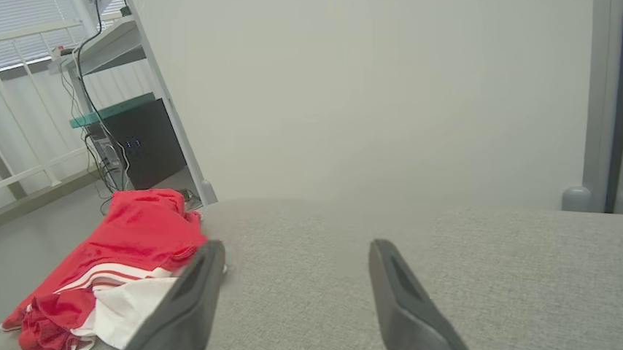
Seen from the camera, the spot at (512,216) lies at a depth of 347 mm.
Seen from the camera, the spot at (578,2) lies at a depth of 509 mm.
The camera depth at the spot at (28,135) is 2391 mm.
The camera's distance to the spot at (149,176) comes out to 2134 mm.
